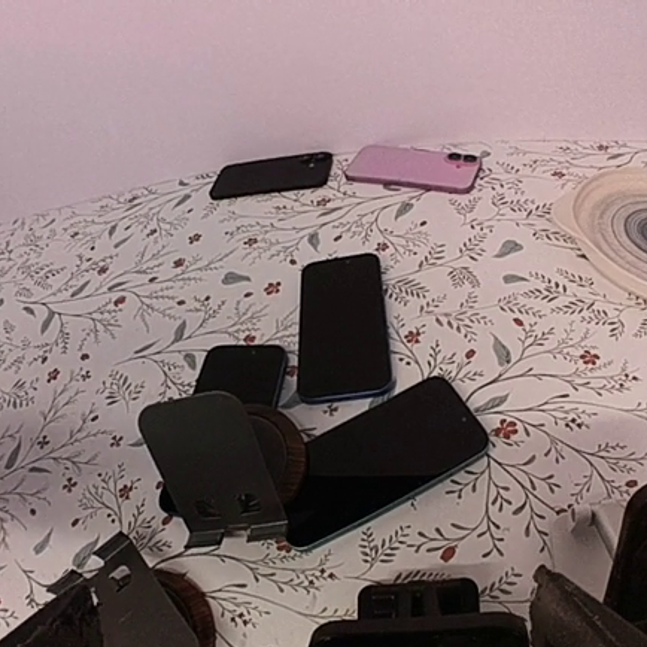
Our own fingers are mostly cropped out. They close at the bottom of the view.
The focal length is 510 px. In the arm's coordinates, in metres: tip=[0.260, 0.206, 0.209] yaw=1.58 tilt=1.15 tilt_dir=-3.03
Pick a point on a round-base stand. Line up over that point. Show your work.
Round-base stand: at (210, 462)
Going straight down, the gripper lands at: (359, 645)
Gap right in the picture ~ -0.093 m
Gap up in the picture ~ 0.118 m
Picture right, in the arm's axes = (cos(yaw), sin(yaw)) = (cos(1.58), sin(1.58)) = (-0.009, 1.000)
Picture up, in the arm's axes = (-sin(yaw), cos(yaw)) = (-1.000, -0.009)
Move = gap right * picture right + gap up * picture up = -0.093 * (-0.009, 1.000) + 0.118 * (-1.000, -0.009) = (-0.117, -0.094) m
New position = tip + move = (0.260, 0.206) + (-0.117, -0.094) = (0.143, 0.112) m
Length of the move = sqrt((-0.117)**2 + (-0.094)**2) = 0.150 m
Lined up before the move (within 0.02 m)? 0.150 >= 0.02, so no
